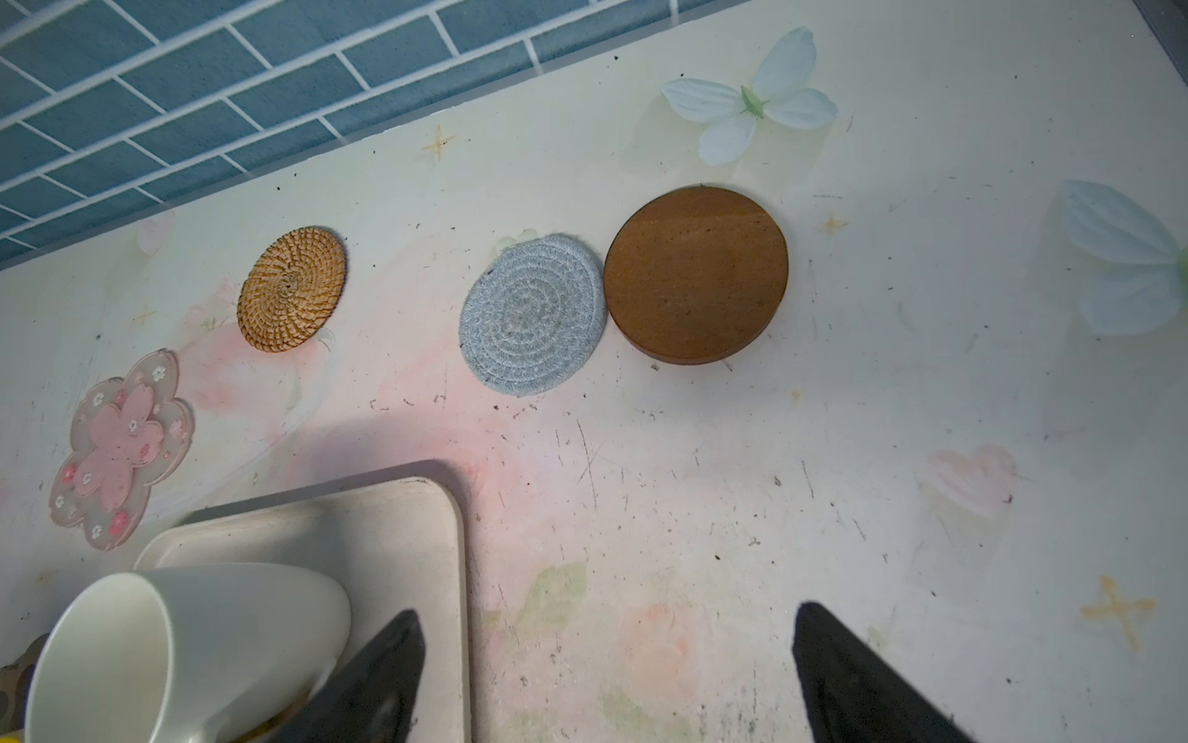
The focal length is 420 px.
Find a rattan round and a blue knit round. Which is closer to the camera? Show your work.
Rattan round: at (292, 288), depth ≈ 35.2 cm
Blue knit round: at (533, 314), depth ≈ 28.6 cm
Depths: 28.6 < 35.2
Closer to the camera: blue knit round
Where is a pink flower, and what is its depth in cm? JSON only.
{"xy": [122, 451], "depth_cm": 36.2}
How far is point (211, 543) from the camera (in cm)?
30.9
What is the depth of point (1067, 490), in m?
0.193
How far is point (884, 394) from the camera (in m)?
0.222
